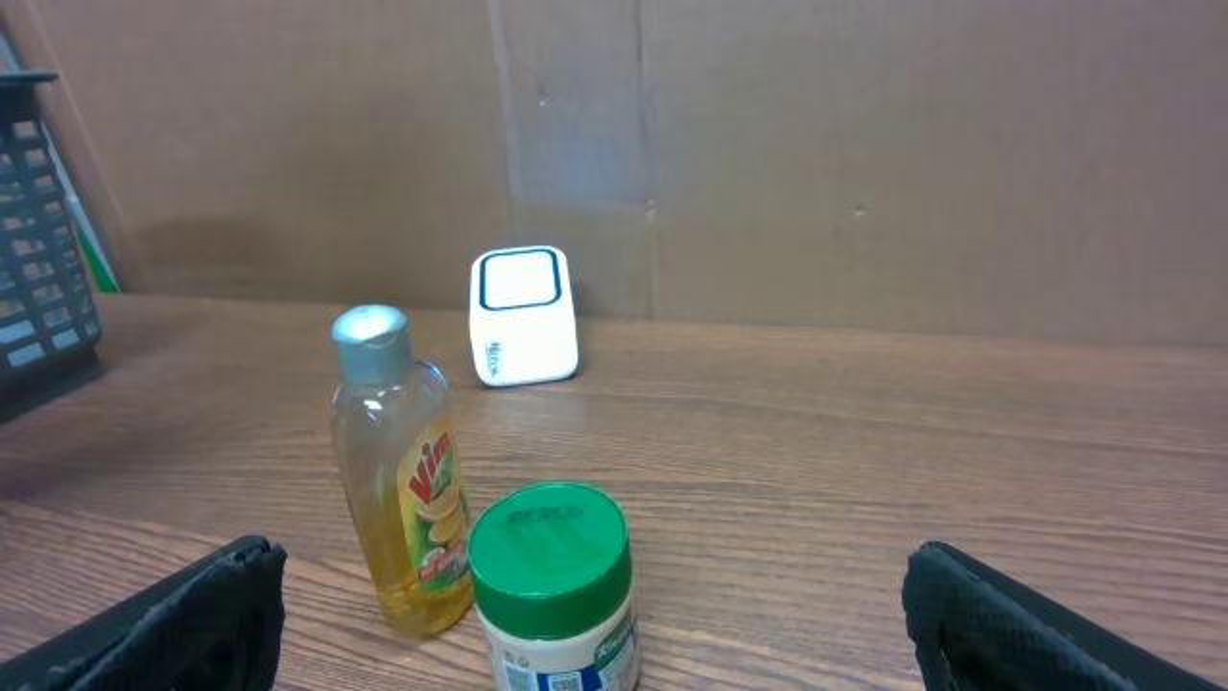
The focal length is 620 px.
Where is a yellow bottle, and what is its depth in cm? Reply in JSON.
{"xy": [394, 440], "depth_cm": 26.8}
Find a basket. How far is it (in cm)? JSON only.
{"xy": [48, 315], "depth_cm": 56.5}
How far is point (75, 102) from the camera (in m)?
0.78
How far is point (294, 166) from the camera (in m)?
0.72
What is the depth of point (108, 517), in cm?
41.7
